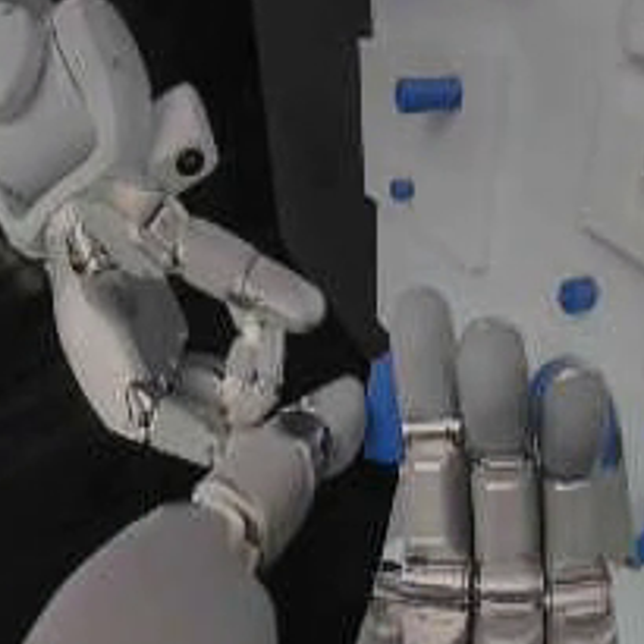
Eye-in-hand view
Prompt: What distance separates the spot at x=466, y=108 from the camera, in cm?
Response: 23.6 cm.

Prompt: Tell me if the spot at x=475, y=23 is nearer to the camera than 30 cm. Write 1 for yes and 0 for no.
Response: 1

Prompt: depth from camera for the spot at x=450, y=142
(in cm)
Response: 25.7 cm.

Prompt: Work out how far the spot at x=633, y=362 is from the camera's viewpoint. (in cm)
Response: 17.2 cm.

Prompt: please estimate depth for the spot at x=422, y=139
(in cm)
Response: 28.3 cm.

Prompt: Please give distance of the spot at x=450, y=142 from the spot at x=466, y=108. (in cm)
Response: 2.4 cm.

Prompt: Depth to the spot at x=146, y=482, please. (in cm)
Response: 84.1 cm.

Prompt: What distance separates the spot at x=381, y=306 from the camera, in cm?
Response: 45.0 cm.

